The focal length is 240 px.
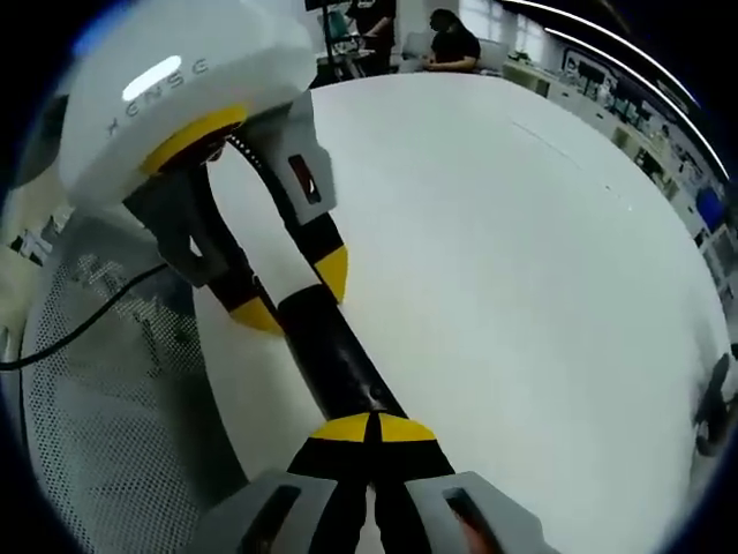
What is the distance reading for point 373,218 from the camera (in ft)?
0.681

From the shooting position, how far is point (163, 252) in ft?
0.267

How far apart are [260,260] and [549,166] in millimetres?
401

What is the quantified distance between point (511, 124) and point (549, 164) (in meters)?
0.147

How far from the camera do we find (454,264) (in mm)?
181

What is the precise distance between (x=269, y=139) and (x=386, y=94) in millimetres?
504

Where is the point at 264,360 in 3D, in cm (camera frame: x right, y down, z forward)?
(-7.5, 4.4, 15.7)

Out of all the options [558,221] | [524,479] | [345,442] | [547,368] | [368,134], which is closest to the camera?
[345,442]

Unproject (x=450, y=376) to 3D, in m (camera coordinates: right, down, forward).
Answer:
(0.051, 0.050, 0.144)

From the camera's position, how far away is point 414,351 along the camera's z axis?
15.3 centimetres

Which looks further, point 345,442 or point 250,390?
point 250,390

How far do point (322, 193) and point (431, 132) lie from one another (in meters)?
0.284

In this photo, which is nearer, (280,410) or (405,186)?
(280,410)

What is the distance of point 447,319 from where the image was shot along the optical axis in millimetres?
161

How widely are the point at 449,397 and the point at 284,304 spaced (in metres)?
0.126

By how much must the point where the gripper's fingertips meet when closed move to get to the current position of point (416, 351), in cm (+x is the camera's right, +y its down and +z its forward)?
(1.9, -2.1, 2.5)

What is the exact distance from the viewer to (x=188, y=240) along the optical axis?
0.290 ft

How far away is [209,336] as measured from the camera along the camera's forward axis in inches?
6.60

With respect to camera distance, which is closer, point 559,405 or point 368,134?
point 559,405

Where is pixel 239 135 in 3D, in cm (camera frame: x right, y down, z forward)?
(-5.1, -6.4, 6.9)

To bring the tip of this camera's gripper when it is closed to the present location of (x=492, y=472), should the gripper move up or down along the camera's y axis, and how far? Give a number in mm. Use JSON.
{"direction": "down", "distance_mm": 55}

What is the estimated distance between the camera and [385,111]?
33.5cm

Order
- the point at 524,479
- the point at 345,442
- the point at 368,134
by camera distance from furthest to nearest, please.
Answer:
the point at 368,134 → the point at 524,479 → the point at 345,442

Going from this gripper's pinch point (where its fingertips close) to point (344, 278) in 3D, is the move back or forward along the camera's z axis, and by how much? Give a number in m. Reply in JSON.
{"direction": "forward", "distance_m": 0.027}

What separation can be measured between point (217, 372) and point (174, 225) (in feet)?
0.395

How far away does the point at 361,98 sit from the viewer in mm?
384

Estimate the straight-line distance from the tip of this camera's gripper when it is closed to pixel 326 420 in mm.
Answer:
44
